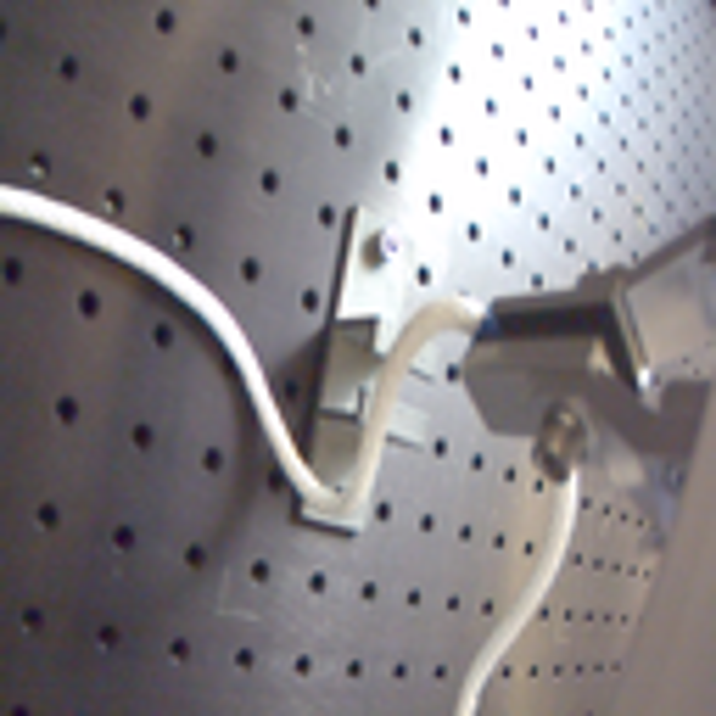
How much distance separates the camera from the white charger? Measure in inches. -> No white charger in view, so I can't say.
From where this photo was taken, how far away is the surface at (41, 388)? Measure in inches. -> The surface at (41, 388) sits about 6 inches away.
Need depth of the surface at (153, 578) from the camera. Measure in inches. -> About 7 inches from the camera.
